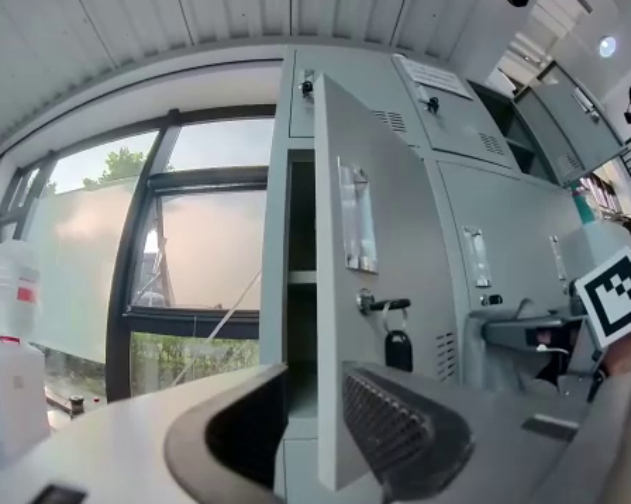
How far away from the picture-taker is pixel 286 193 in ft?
1.073

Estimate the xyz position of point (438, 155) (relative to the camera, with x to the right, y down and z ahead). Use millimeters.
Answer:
(253, -201, 385)

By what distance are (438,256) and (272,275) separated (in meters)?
0.241

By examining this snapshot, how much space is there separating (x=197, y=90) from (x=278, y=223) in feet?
5.452

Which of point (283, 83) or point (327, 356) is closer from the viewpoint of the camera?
point (327, 356)

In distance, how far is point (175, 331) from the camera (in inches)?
33.53

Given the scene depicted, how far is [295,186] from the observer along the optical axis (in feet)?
1.232

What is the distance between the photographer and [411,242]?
0.241 metres

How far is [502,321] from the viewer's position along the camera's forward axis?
7.77 inches

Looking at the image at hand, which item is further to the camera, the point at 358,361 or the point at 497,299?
the point at 497,299

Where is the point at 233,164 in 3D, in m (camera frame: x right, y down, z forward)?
(-0.528, -0.573, 1.270)

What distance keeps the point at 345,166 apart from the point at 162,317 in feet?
3.555

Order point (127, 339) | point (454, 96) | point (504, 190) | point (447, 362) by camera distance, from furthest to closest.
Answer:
point (127, 339) → point (454, 96) → point (504, 190) → point (447, 362)

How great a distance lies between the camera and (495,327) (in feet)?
0.657

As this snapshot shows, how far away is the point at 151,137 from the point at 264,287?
1.861 m

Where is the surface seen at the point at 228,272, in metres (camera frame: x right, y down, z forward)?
(-0.461, 0.107, 1.076)

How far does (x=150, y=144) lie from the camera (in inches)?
50.69

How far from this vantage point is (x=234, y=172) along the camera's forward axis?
1.143 metres

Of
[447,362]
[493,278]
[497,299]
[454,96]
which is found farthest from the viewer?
[454,96]

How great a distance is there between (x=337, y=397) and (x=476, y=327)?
210 millimetres

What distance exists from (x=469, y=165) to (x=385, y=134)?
0.250m

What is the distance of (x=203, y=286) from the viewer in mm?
1049

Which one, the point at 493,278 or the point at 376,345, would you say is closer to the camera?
the point at 376,345
